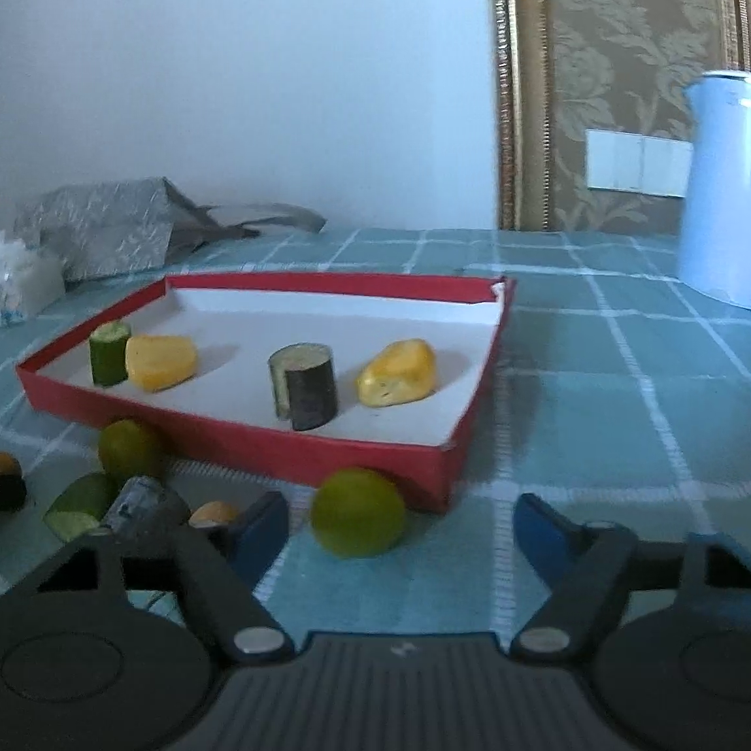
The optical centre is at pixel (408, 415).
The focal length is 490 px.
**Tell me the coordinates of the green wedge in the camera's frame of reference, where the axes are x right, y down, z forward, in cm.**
(-13.5, 5.5, 16.8)

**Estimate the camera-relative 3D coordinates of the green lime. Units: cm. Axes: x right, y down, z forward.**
(-1.5, 4.6, 16.7)

